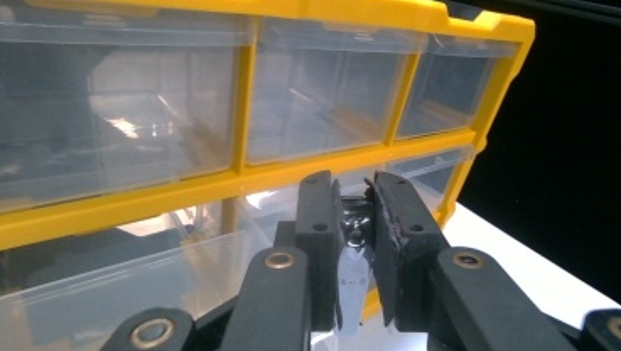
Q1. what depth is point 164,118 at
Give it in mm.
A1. 162 mm

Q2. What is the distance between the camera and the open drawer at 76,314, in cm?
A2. 15.6 cm

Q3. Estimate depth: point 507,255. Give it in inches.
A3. 21.2 in

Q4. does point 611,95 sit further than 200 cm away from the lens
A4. no

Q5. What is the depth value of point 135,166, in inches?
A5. 6.5 in

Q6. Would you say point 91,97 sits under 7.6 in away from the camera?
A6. yes

